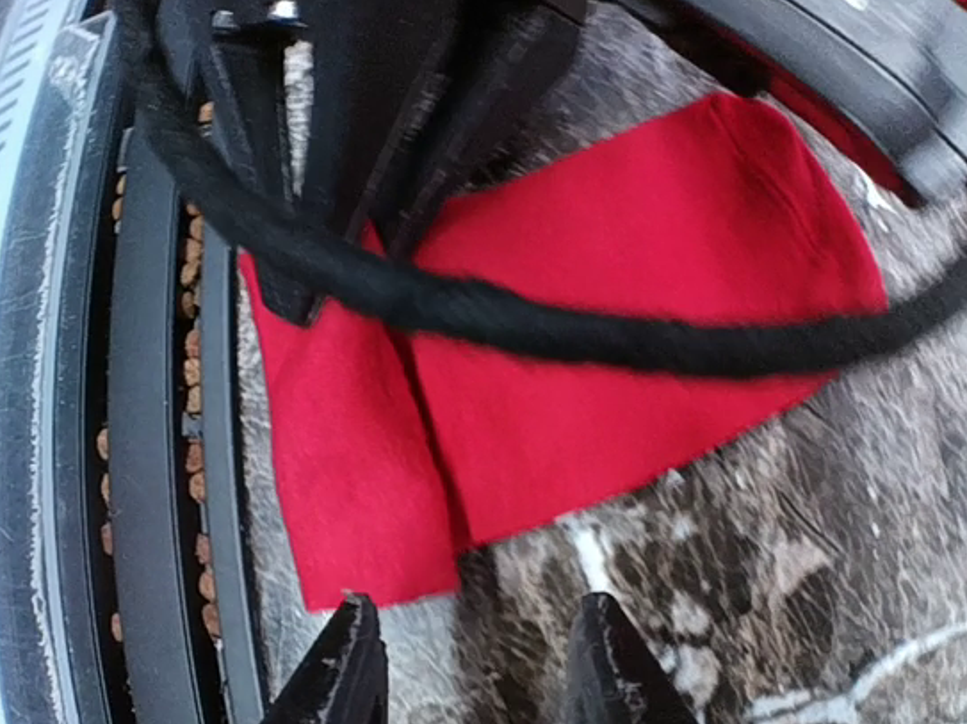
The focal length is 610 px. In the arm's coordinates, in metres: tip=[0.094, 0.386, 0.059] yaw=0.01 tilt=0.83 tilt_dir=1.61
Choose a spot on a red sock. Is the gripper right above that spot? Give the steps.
Red sock: at (424, 447)
Where the gripper would land: (487, 599)
Error right in the image ~ -0.012 m
Error up in the image ~ 0.031 m
Image right, in the arm's axes = (cos(yaw), sin(yaw)) = (cos(0.01), sin(0.01)) = (1.000, 0.010)
Image up, in the arm's axes = (-sin(yaw), cos(yaw)) = (-0.010, 1.000)
Move = error right * image right + error up * image up = -0.012 * (1.000, 0.010) + 0.031 * (-0.010, 1.000) = (-0.012, 0.031) m
Goal = tip + move = (0.094, 0.386) + (-0.012, 0.031) = (0.082, 0.417) m
Length of the move = sqrt((-0.012)**2 + 0.031**2) = 0.033 m
Lined up (within 0.02 m)? 0.033 >= 0.02, so no
